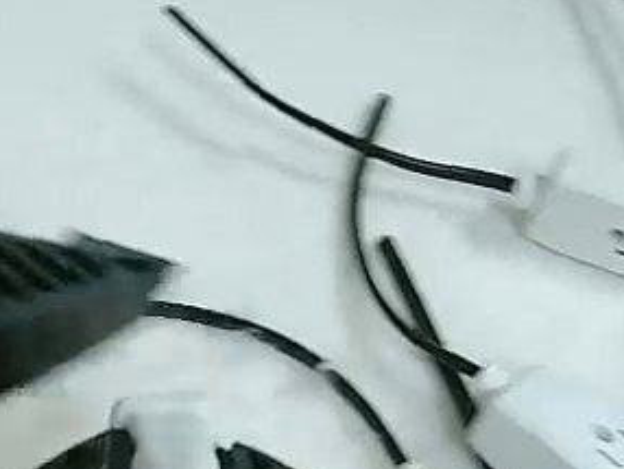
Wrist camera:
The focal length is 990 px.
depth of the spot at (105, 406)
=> approx. 26.8 cm
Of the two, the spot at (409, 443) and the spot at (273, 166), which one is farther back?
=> the spot at (273, 166)
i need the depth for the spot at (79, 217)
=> approx. 31.5 cm
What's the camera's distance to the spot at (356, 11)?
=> approx. 39.3 cm
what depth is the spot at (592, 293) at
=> approx. 30.9 cm
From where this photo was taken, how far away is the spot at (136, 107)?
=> approx. 35.0 cm
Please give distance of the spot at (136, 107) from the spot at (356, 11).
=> approx. 9.8 cm
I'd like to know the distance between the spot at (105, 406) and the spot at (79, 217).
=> approx. 7.4 cm
